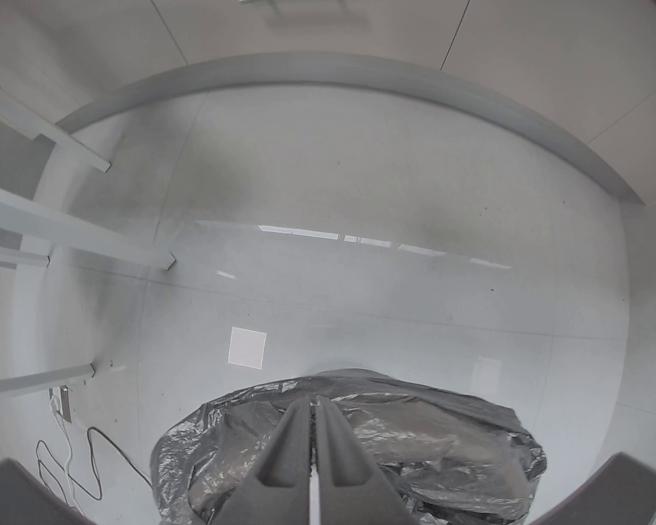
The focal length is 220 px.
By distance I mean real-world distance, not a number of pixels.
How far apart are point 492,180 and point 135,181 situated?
74.7 centimetres

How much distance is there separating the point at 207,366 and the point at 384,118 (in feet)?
1.835

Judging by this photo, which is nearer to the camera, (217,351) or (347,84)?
(217,351)

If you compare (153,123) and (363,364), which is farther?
(153,123)

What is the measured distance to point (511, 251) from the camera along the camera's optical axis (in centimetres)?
35.2

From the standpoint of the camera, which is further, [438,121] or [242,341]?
[438,121]

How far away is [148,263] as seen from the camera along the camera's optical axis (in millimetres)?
281

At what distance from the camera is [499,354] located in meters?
0.315

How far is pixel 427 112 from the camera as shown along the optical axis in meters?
0.408

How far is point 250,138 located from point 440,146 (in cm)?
36.5

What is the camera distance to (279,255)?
343 millimetres

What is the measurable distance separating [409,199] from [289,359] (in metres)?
0.324

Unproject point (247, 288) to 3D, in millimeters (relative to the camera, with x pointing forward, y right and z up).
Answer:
(332, -126, -40)

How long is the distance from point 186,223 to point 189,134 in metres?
0.219

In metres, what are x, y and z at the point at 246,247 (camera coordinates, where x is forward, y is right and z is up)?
(0.345, -0.131, 0.026)

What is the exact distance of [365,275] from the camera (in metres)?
0.339

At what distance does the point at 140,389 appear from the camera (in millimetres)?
288

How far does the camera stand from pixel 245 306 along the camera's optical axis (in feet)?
1.069

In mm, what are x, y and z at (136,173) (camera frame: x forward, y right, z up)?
(377, -421, 212)

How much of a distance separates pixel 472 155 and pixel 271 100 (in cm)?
42.4

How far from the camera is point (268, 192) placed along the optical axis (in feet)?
1.194
